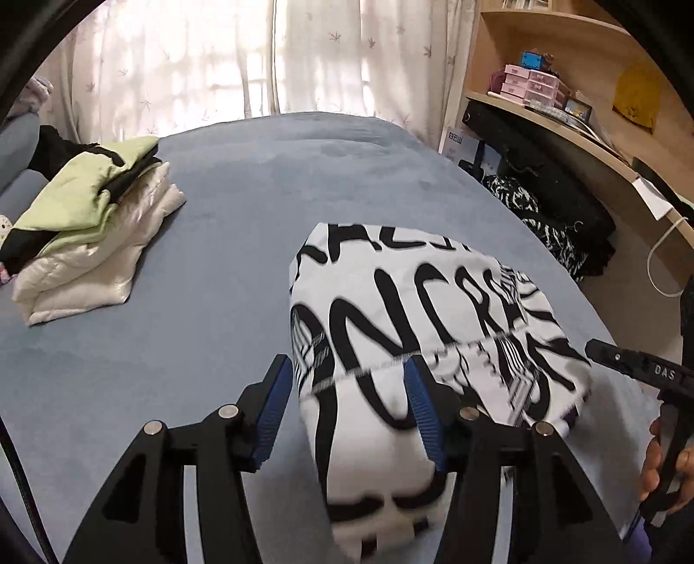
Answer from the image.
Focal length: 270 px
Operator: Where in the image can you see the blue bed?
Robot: (x=243, y=208)
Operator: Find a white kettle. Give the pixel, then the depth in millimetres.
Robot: I don't see any white kettle in this image.
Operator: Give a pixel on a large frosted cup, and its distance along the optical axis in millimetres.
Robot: I don't see any large frosted cup in this image.
